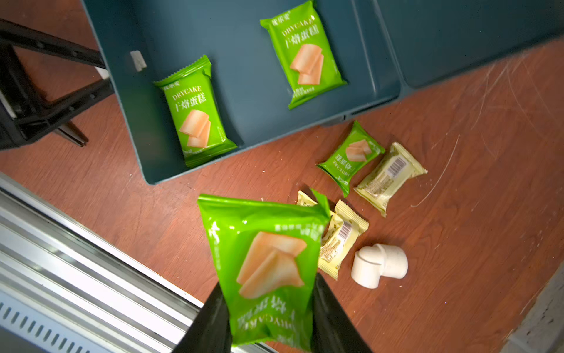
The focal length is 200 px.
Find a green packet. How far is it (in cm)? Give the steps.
Location: (298, 37)
Edge pixels: (280, 62), (328, 42)
Size in the image = sqrt((328 - 280)^2 + (62 - 42)^2) = 52 px
Actual size: about 5.4 cm
Depth = focal length * actual size / size in the image = 200 * 5.4 / 52 = 20.8 cm
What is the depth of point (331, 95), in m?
0.230
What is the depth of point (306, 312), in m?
0.074
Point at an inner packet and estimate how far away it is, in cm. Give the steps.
Location: (359, 150)
Edge pixels: (333, 179), (369, 136)
Size in the image = sqrt((369 - 333)^2 + (179 - 136)^2) = 56 px
Actual size: about 7.0 cm
Depth = focal length * actual size / size in the image = 200 * 7.0 / 56 = 25.0 cm
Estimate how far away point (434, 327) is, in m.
0.303
